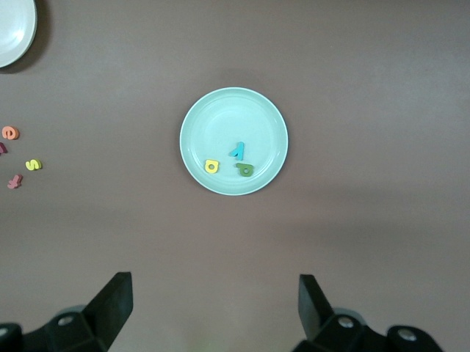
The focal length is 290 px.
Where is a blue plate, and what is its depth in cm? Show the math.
Location: (233, 142)
Edge pixels: (233, 87), (233, 195)
Size in the image = 195 - 87 = 108 px
Physical size ~ 20.0 cm
Distance = focal length * physical size / size in the image = 290 * 20.0 / 108 = 53.7 cm
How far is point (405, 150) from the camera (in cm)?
54.2
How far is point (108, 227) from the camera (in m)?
0.587
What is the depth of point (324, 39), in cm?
50.8
